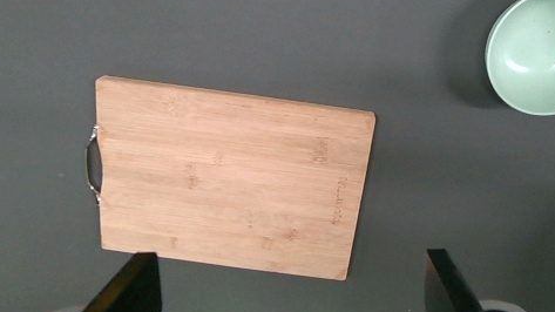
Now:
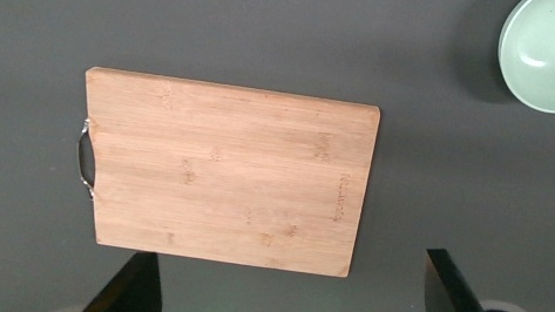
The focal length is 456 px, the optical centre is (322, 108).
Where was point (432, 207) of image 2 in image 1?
[427, 209]
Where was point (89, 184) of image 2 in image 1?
[96, 189]
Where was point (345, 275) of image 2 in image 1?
[343, 278]
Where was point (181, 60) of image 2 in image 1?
[186, 68]
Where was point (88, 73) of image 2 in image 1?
[98, 81]
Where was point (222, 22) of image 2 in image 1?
[225, 33]
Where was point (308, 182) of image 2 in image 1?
[307, 185]
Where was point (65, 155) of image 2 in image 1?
[73, 161]
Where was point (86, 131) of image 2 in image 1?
[94, 138]
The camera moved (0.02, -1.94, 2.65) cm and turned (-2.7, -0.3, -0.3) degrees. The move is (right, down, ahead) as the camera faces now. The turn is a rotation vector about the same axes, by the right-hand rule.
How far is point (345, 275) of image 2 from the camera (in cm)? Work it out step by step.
Match in image 1: (343, 278)
Lens distortion: small
Corrected for the turn = (343, 278) rotated by (2.7, 0.3, 0.3) degrees = (344, 254)
Disparity in y = 254 - 275 = -21 px
Pixels from centre = 254 - 108 = 146 px
Depth = (focal length · move down - pixels from centre · move ahead) / disparity = (456 · (-1.94) - 146 · 2.65) / (-21) = (-884.64 - 386.9) / (-21) = -1271.54 / (-21) = 60.5 cm
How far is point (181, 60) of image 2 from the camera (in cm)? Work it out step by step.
Match in image 1: (186, 68)
Lens distortion: small
Corrected for the turn = (186, 68) rotated by (2.7, 0.3, 0.3) degrees = (188, 46)
Disparity in y = 46 - 60 = -14 px
Pixels from centre = 46 - 108 = -62 px
Depth = (focal length · move down - pixels from centre · move ahead) / disparity = (456 · (-1.94) - (-62) · 2.65) / (-14) = (-884.64 - (-164.3)) / (-14) = -720.34 / (-14) = 51.5 cm
